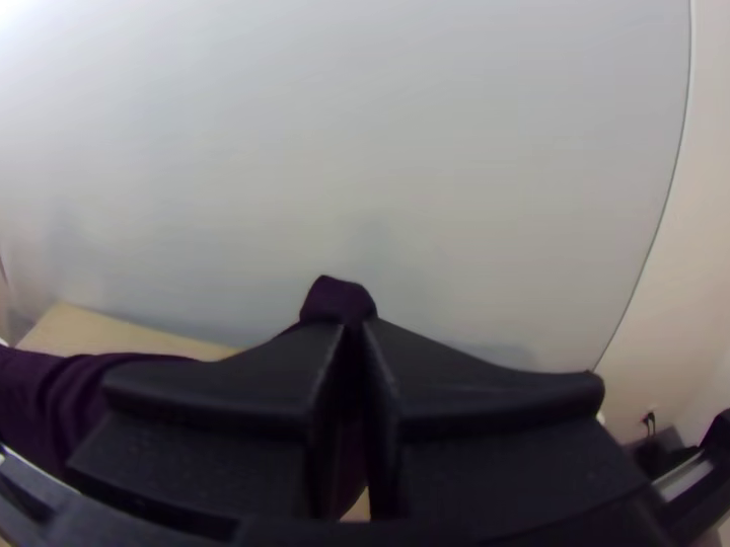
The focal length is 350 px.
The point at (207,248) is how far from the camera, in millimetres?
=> 602
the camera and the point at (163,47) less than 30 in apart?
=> yes
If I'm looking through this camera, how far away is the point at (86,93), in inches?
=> 16.8
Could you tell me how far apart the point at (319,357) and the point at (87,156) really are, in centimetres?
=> 72.7
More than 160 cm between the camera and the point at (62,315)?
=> no
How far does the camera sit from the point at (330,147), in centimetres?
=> 50.3
